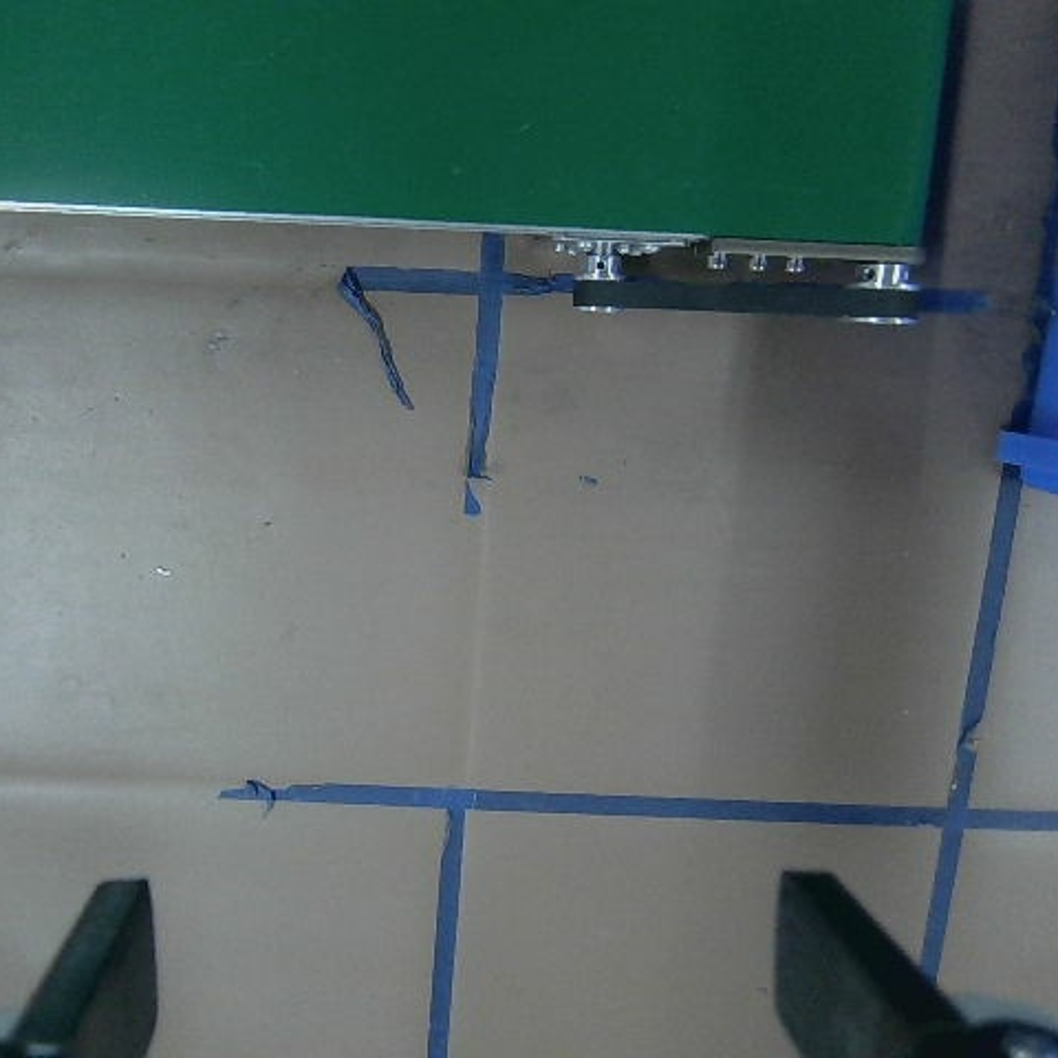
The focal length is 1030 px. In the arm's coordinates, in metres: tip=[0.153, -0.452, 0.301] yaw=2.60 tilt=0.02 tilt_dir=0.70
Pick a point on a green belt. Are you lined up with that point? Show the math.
Green belt: pixel (292, 102)
Where the gripper would land: (416, 565)
Gap right in the image ≈ -0.044 m
Gap up in the image ≈ 0.181 m
Image right, in the arm's axes = (cos(yaw), sin(yaw)) = (cos(2.60), sin(2.60)) = (-0.857, 0.516)
Image up, in the arm's axes = (-sin(yaw), cos(yaw)) = (-0.516, -0.857)
Move = gap right * image right + gap up * image up = -0.044 * (-0.857, 0.516) + 0.181 * (-0.516, -0.857) = (-0.056, -0.178) m
Target = tip + move = (0.153, -0.452) + (-0.056, -0.178) = (0.097, -0.630) m
Length of the move = sqrt((-0.056)^2 + (-0.178)^2) = 0.187 m
Lined up (within 0.02 m)? 0.187 >= 0.02, so no
